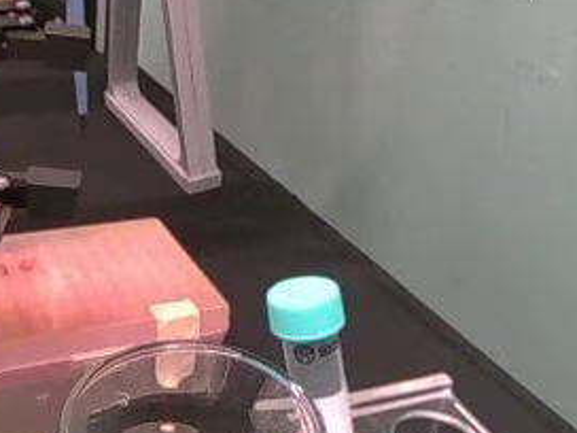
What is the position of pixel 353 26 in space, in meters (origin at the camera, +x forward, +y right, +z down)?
(1.070, 0.079, -0.240)

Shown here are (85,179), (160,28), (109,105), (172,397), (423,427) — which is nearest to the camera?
(172,397)

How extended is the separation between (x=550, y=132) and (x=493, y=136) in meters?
0.070

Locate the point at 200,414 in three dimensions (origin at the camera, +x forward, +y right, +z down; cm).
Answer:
(15.4, -1.6, 3.6)

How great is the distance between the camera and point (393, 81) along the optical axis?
102.4 centimetres

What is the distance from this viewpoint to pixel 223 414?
0.154m

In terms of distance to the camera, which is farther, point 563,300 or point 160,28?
point 160,28

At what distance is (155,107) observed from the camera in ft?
2.199

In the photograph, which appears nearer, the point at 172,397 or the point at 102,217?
the point at 172,397

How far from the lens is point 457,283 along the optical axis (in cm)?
99.5

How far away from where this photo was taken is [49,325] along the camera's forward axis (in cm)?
32.7

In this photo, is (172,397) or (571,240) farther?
(571,240)

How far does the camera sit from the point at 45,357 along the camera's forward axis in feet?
1.052

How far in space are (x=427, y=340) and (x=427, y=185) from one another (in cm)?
56.6

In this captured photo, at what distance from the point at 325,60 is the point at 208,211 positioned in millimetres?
633

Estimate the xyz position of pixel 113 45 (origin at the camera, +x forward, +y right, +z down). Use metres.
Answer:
(0.632, -0.136, -0.133)

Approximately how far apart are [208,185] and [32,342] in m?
0.260

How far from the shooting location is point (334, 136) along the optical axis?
1.144m

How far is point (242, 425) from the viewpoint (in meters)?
0.153

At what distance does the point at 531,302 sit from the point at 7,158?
0.571m

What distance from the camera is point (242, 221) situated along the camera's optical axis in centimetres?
53.3

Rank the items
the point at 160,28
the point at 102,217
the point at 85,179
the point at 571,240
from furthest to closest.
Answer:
the point at 160,28 > the point at 571,240 > the point at 85,179 > the point at 102,217

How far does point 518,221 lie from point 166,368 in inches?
31.26
